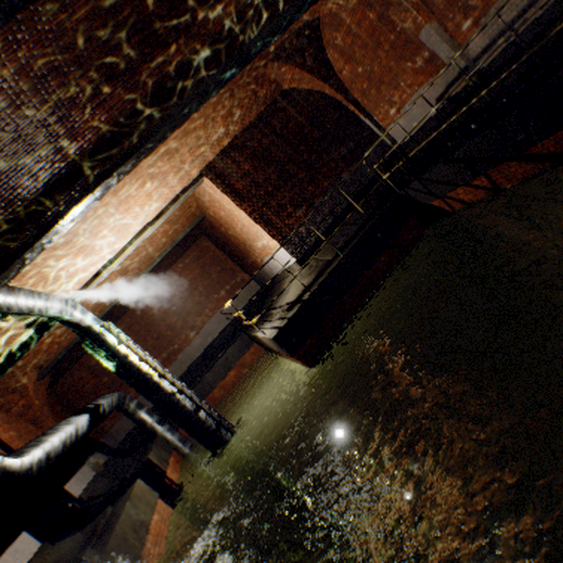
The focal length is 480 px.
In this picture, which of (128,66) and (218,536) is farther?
(218,536)

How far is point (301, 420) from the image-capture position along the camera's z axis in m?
21.1

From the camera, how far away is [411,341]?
12.0 metres

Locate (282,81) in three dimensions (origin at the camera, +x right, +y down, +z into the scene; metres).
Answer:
(0.09, -5.87, 13.87)

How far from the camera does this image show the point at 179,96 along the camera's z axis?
884cm

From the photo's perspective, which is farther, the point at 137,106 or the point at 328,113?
the point at 328,113

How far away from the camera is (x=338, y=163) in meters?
14.5

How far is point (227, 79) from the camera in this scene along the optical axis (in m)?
9.50

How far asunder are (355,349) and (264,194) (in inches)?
212

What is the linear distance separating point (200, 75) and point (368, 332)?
273 inches

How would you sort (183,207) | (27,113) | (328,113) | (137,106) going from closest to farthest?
(27,113)
(137,106)
(328,113)
(183,207)

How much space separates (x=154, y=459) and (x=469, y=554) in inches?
371

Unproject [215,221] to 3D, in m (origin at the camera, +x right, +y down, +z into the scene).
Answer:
(-2.39, -2.32, 18.46)

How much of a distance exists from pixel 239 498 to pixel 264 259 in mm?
8604

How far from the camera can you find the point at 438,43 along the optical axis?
10.1 metres

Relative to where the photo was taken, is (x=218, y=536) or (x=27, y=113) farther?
(x=218, y=536)

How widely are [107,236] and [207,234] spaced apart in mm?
10167

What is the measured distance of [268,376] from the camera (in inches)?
842

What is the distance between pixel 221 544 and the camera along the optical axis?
12953 millimetres

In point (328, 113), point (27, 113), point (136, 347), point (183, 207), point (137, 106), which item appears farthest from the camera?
point (183, 207)

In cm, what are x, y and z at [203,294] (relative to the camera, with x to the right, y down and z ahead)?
(-359, 57, 2354)

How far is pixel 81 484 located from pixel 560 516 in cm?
1402

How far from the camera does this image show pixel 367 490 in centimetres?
1306
